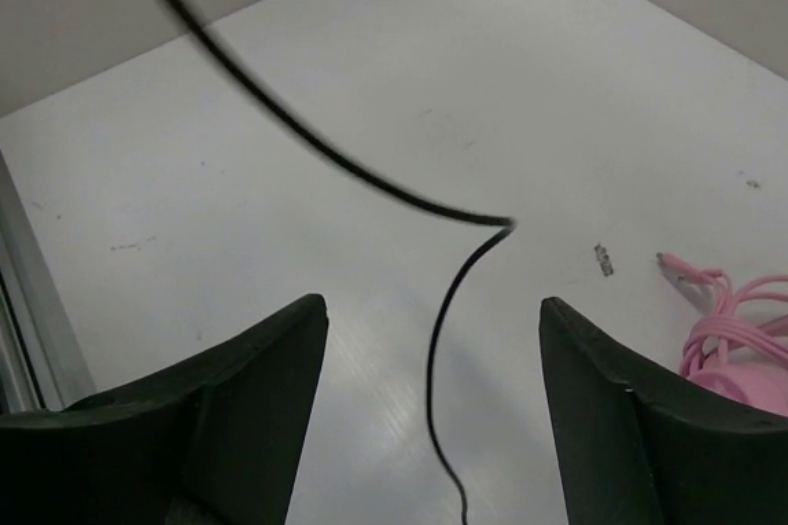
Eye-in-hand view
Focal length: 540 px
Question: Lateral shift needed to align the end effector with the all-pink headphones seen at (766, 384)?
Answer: 17.7 cm right

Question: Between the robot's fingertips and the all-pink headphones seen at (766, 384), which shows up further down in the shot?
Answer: the all-pink headphones seen at (766, 384)

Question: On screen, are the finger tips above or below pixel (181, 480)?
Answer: above

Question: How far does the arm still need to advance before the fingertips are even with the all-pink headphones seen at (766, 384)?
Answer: 4.7 cm

